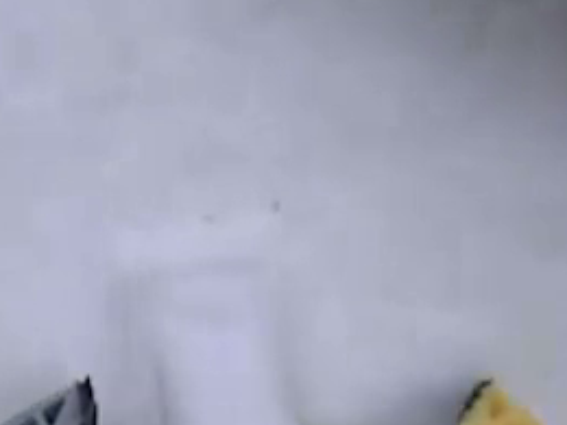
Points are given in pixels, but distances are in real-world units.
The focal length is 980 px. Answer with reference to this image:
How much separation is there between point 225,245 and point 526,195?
4.0 cm

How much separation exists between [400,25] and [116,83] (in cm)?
3.7

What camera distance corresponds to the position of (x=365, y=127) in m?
0.130

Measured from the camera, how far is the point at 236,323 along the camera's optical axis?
13.7cm

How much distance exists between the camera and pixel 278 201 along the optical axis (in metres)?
0.133

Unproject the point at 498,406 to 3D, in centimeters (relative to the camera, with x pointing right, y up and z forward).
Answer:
(2.5, -2.3, 11.8)

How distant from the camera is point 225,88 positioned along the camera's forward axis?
0.426 ft

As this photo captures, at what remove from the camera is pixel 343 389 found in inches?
5.48

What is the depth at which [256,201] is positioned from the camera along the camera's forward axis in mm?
133

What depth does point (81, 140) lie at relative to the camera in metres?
0.133

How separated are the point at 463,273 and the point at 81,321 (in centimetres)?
5.4

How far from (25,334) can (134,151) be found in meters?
0.032

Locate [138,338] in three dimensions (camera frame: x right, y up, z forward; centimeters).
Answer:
(-2.1, -1.8, 13.9)

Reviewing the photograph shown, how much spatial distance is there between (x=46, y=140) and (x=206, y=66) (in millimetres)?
24

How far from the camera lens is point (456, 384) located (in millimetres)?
138

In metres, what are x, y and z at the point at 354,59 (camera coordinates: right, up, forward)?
(0.009, 0.019, 0.128)

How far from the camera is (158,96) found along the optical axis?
0.428 feet
